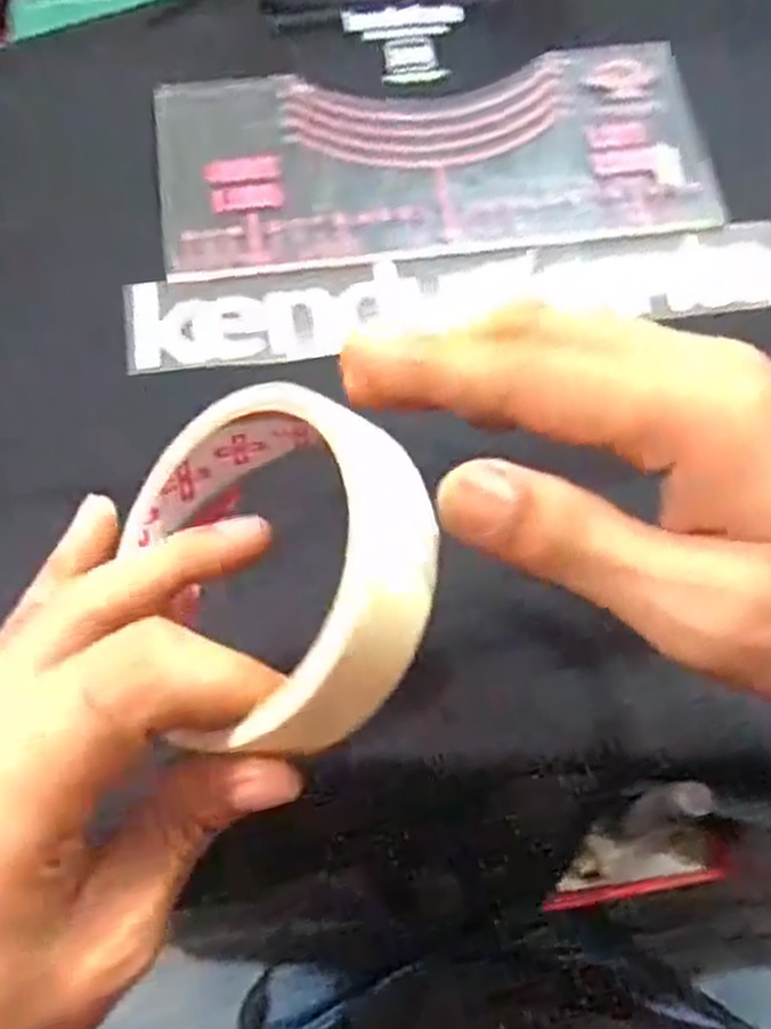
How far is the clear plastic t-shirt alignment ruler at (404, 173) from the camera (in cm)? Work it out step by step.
Edges: (159, 188), (703, 141)
Actual span: about 26.1 cm
Span in the image = sqrt((703 - 159)^2 + (188 - 141)^2) = 546 px
Focal length: about 880 px
Distance from the camera = focal length * actual span / span in the image = 880 * 26.1 / 546 = 42.1 cm
